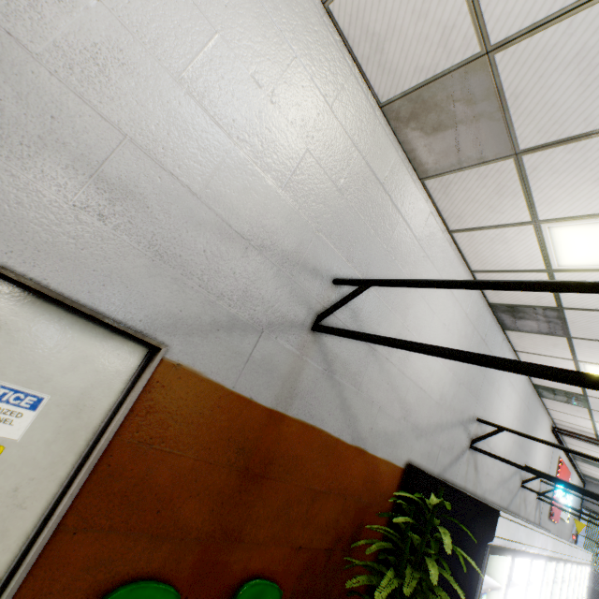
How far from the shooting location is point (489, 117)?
8.00 feet

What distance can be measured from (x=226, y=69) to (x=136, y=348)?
1.75 metres

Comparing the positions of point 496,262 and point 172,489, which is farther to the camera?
point 496,262

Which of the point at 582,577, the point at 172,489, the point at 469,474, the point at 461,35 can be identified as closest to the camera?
the point at 172,489

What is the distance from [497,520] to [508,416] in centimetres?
388

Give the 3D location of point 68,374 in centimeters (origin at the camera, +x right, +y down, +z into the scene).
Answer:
(-115, 38, 149)

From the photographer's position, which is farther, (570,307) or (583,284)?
(570,307)

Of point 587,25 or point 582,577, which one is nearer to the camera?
point 587,25

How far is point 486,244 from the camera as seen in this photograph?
3.69m

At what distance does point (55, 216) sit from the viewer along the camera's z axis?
1.36 metres

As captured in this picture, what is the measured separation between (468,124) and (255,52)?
1839 mm

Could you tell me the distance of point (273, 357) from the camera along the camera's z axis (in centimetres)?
218

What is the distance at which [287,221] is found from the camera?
2189 mm

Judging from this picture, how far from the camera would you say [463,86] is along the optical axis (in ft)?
7.65

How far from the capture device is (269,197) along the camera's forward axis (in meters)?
2.08

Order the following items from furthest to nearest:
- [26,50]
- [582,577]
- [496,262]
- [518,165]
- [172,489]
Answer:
[582,577]
[496,262]
[518,165]
[172,489]
[26,50]

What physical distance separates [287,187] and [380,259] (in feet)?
4.05

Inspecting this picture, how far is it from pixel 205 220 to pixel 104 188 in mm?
518

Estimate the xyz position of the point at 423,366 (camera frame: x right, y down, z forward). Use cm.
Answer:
(149, 80, 360)

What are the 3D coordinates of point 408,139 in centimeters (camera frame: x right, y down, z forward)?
(107, -156, 293)

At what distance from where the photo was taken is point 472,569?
8.82 feet

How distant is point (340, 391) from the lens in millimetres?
2670

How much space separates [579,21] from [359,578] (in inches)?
156
